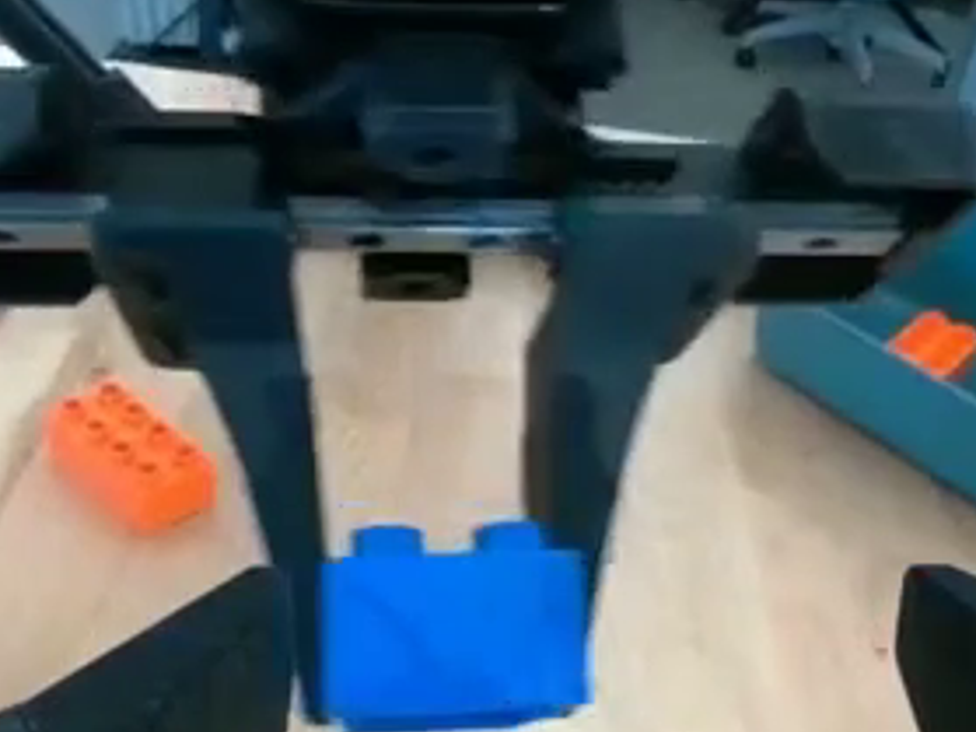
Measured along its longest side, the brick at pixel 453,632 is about 3.6 cm.
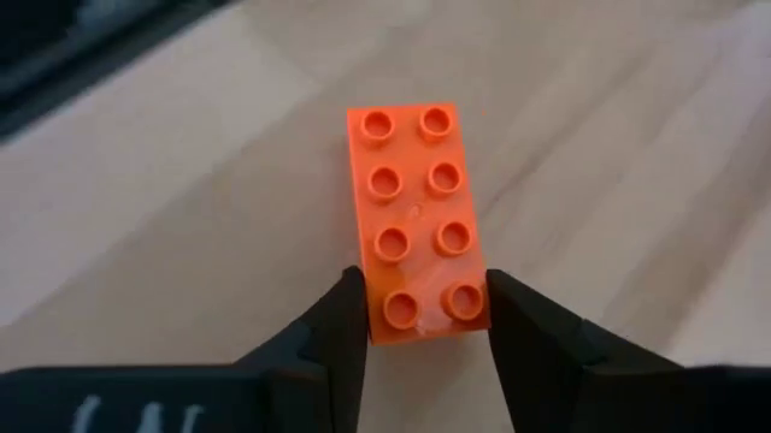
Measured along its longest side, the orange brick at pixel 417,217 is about 5.9 cm.
